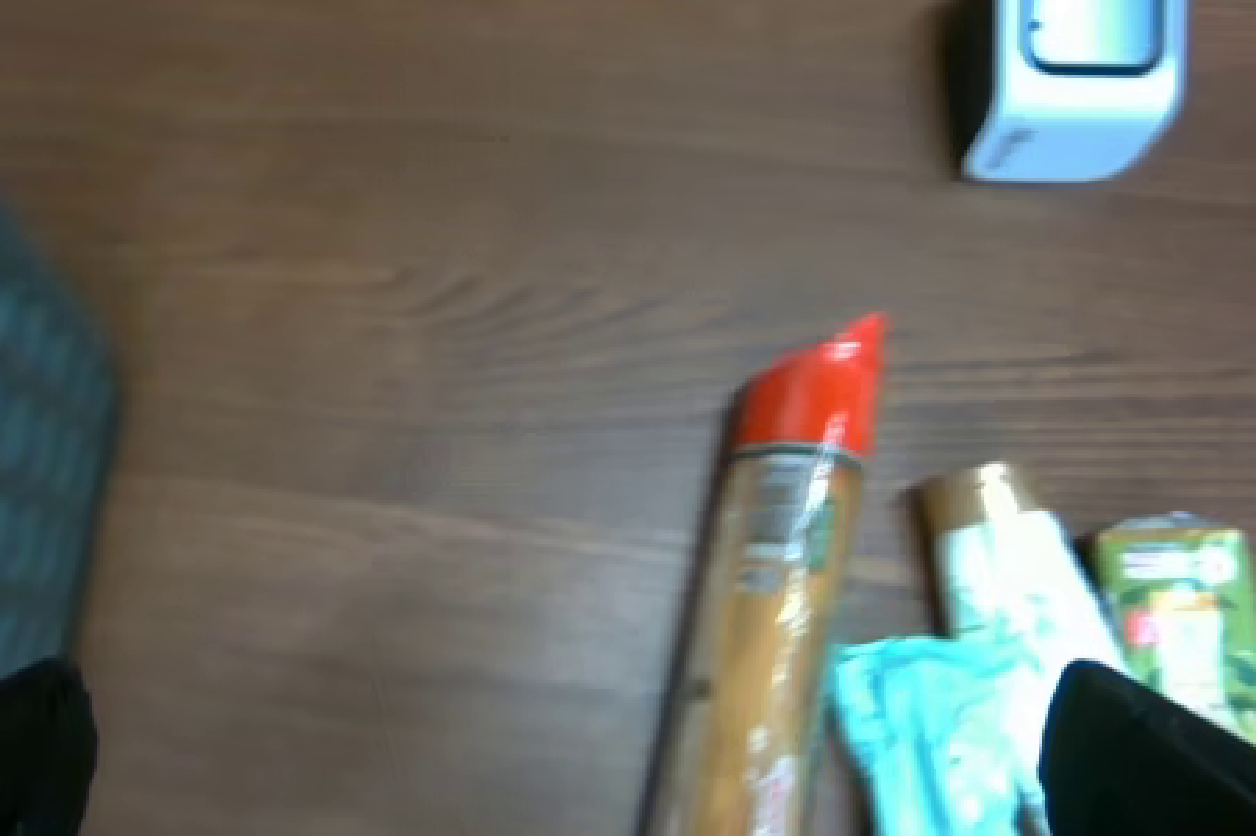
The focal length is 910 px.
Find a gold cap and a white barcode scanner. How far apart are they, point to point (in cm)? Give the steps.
Gold cap: at (979, 495), depth ≈ 39.7 cm
White barcode scanner: at (1065, 45), depth ≈ 43.4 cm
Difference across the image ≈ 22.2 cm
Depth difference = 43.4 - 39.7 = 3.7 cm
Straight-line distance = √(difference across the image² + depth difference²) = √(22.2² + 3.7²) = 22.5 cm
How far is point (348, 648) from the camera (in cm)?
40.5
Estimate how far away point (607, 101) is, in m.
0.500
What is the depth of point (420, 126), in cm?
49.0
